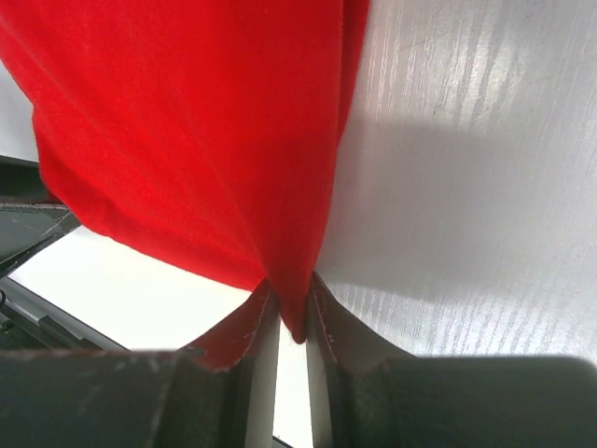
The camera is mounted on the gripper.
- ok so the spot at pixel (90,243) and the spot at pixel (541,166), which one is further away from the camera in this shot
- the spot at pixel (90,243)
